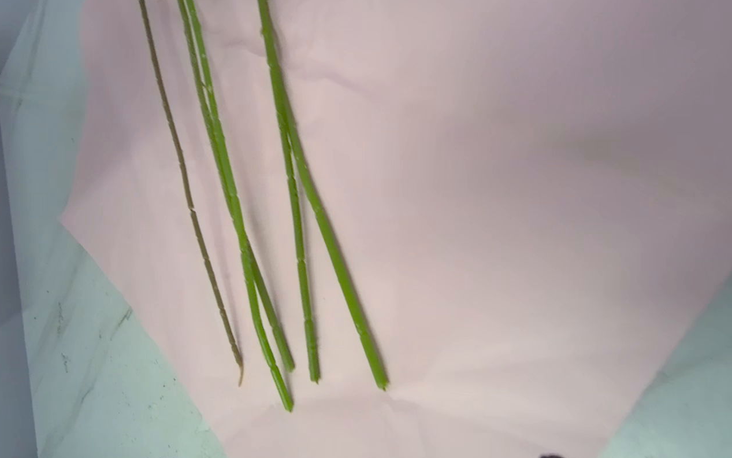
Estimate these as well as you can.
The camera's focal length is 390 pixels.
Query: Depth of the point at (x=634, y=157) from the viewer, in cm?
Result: 15.1 cm
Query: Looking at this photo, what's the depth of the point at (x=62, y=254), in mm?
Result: 504 mm
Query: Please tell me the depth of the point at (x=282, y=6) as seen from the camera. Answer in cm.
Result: 26.0 cm
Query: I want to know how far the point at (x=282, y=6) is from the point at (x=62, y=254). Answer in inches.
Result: 18.0 in
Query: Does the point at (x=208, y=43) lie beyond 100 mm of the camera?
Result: yes
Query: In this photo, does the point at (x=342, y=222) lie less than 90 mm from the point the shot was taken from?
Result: no
